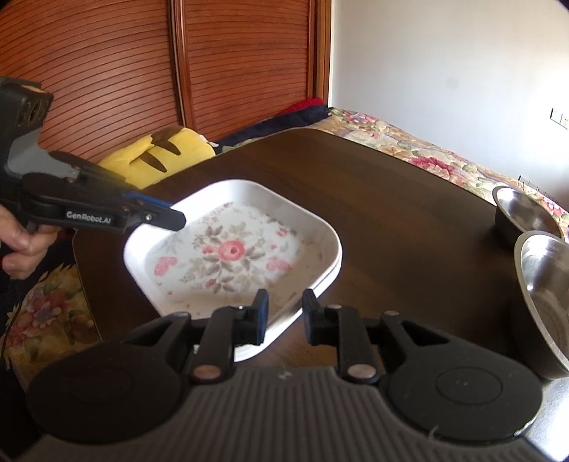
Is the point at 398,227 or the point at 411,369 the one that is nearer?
the point at 411,369

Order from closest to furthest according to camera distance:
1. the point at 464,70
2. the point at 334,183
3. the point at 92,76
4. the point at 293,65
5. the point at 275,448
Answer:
the point at 275,448 < the point at 334,183 < the point at 92,76 < the point at 293,65 < the point at 464,70

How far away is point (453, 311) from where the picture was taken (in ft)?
0.708

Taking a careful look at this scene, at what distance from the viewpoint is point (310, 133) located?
1.737 ft

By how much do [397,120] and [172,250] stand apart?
7.057 ft

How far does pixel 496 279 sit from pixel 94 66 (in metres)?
1.038

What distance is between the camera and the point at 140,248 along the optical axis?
0.624 ft

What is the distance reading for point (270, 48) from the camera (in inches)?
36.16

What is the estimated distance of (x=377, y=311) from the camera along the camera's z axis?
0.716ft

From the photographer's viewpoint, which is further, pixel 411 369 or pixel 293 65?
pixel 293 65

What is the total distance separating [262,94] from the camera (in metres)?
1.026

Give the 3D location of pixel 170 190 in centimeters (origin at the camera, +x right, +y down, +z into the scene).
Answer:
(-17.2, -7.0, 37.0)

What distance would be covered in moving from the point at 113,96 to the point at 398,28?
1.932 m

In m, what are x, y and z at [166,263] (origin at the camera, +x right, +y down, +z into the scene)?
(-0.090, 0.021, 0.188)

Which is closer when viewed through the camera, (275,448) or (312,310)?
(275,448)

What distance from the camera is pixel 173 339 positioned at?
0.069m

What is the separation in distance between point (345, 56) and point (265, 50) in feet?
4.252

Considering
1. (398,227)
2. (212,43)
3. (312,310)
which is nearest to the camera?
(312,310)

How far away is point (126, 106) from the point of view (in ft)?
2.222

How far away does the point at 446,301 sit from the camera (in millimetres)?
224

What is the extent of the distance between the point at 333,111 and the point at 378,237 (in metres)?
1.179

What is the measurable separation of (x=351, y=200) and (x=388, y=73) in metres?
1.938

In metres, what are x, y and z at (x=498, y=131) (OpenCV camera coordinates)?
(1.508, -0.745, 1.307)
